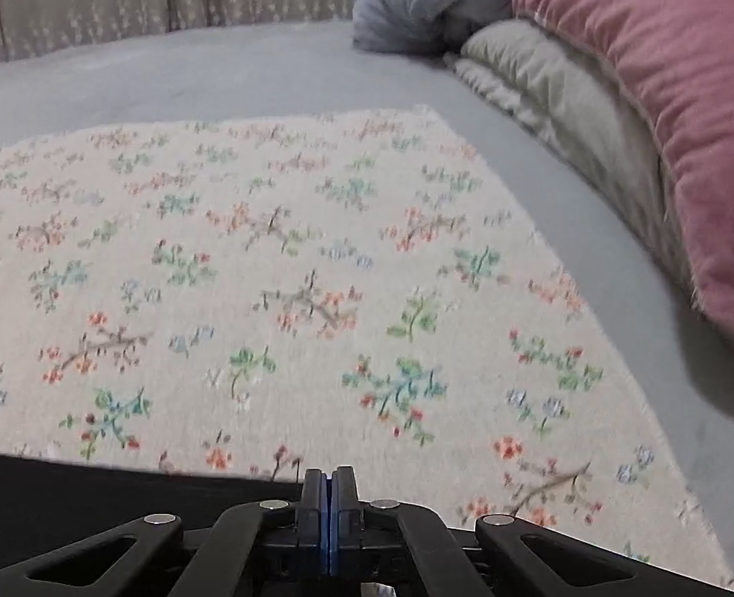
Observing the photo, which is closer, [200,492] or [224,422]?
[200,492]

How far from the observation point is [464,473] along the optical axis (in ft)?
0.580

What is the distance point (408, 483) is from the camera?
17.3 cm

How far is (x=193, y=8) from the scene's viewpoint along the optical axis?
1.714 meters

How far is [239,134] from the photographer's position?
444 millimetres

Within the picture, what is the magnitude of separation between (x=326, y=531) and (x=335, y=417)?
10.1 centimetres

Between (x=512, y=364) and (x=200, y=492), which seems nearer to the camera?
(x=200, y=492)

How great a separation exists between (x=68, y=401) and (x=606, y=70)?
394 millimetres

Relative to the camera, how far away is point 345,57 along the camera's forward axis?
0.744 metres

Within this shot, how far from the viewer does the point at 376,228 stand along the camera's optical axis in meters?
0.310

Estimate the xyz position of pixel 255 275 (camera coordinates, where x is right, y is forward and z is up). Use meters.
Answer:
(-0.057, 0.266, 0.012)

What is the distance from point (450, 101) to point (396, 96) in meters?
0.059

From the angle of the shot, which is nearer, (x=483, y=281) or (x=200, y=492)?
(x=200, y=492)

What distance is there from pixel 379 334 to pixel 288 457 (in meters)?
0.076

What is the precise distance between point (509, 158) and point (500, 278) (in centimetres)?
18.2

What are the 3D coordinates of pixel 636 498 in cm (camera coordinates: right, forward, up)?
(10.0, 16.7, -7.0)

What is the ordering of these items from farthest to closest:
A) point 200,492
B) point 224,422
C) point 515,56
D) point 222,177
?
point 515,56 > point 222,177 > point 224,422 > point 200,492

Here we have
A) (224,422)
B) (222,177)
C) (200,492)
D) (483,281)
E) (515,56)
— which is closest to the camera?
(200,492)

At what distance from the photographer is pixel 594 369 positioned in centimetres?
22.0

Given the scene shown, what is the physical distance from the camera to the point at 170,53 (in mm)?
801

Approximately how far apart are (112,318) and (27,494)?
0.338ft

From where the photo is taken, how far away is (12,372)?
0.201 m

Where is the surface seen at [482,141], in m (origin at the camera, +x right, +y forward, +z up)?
(0.101, 0.443, 0.138)
